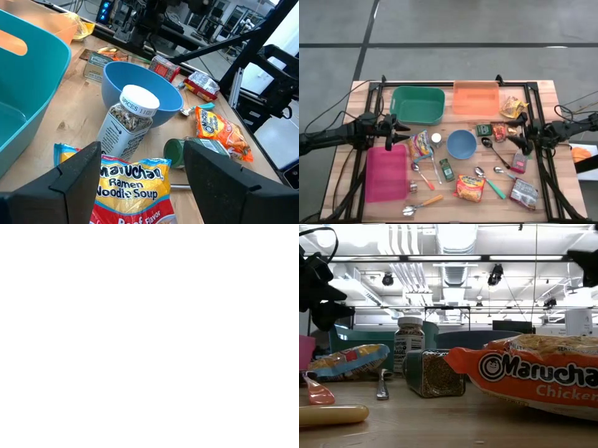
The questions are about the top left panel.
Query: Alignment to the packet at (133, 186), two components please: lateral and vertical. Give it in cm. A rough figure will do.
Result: Left: 0 cm, then down: 7 cm
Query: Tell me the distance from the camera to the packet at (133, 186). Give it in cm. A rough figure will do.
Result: Approx. 19 cm
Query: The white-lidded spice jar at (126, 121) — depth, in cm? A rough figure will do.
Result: Approx. 22 cm
